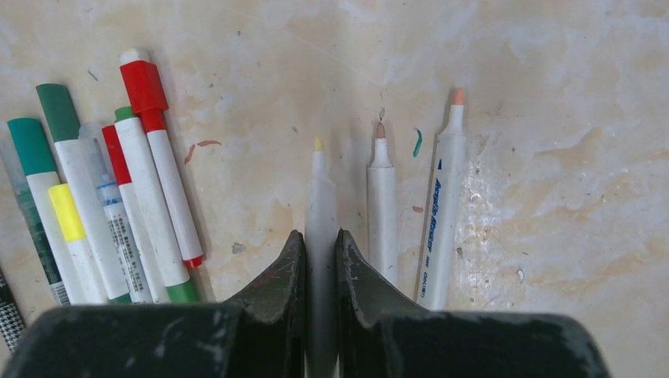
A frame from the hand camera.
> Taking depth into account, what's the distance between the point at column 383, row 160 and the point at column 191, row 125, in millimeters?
99
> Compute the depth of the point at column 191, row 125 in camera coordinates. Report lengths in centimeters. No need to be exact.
17
